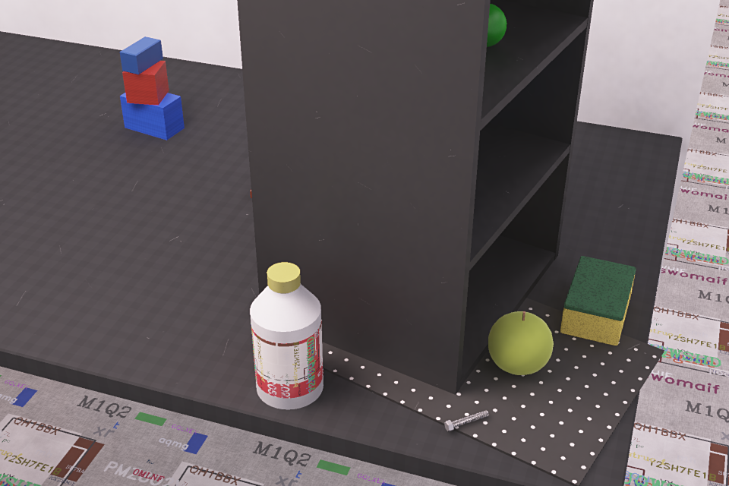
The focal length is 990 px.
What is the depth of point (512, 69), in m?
0.887
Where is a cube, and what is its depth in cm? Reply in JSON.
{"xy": [146, 85], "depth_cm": 135.4}
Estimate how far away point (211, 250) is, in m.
1.175
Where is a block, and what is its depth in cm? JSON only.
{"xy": [154, 117], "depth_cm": 138.1}
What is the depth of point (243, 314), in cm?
107.6
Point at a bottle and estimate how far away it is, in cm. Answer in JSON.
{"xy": [287, 340], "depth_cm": 90.8}
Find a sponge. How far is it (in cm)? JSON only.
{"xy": [598, 300], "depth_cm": 102.9}
